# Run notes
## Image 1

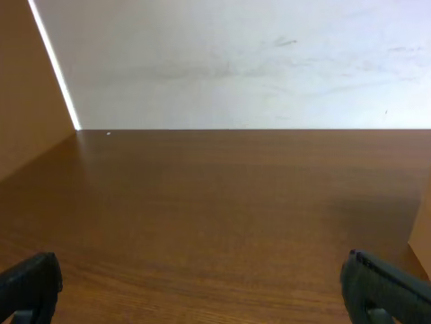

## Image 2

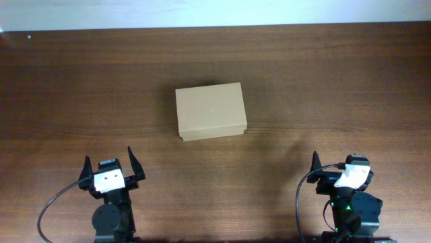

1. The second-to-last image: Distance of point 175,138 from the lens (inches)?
25 in.
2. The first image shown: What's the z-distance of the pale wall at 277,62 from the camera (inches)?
22 in.
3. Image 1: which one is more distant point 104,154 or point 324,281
Point 104,154.
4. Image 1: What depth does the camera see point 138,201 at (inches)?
17 in.
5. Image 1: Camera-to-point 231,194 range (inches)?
17 in.
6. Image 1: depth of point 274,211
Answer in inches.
15 in.
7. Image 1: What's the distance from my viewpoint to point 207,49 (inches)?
23 in.
